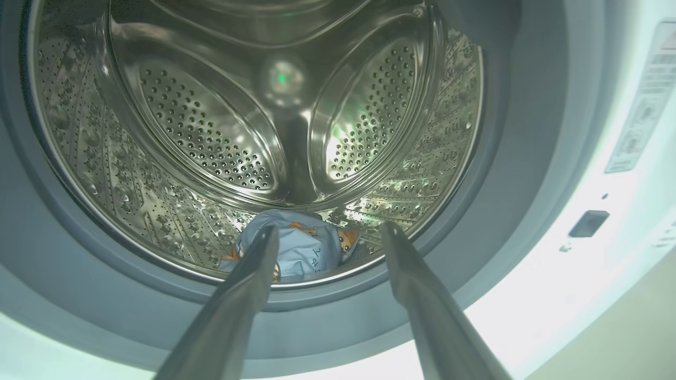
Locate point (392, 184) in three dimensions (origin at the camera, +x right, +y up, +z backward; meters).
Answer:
(0.098, -0.001, -0.458)

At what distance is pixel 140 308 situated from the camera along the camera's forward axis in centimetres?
17.9

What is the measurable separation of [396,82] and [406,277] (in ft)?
1.35

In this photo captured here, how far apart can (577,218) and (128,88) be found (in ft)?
1.69

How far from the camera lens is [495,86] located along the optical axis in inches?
6.02

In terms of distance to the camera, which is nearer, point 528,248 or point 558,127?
point 558,127

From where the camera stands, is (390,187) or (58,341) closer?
(58,341)

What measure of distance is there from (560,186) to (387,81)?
0.34 m

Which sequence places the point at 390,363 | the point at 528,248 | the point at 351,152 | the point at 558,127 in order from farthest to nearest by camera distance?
the point at 351,152
the point at 390,363
the point at 528,248
the point at 558,127

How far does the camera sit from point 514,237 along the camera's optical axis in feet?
0.53

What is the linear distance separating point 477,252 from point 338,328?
0.13m

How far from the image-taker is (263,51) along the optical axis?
0.37m

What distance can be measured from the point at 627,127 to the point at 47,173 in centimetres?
32.7

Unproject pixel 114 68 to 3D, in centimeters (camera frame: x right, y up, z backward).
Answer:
(-29.5, 15.5, -33.3)

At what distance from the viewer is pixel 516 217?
0.517ft

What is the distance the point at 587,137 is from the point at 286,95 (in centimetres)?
36.8

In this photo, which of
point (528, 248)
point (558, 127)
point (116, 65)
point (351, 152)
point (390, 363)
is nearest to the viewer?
point (558, 127)

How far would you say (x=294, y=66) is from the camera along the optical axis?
387mm

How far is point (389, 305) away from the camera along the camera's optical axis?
223 mm

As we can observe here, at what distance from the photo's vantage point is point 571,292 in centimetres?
19.9

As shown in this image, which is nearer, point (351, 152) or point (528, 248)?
point (528, 248)

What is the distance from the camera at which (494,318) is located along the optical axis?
0.730 ft

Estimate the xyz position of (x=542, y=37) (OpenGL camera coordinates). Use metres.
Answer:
(0.088, 0.063, -0.106)
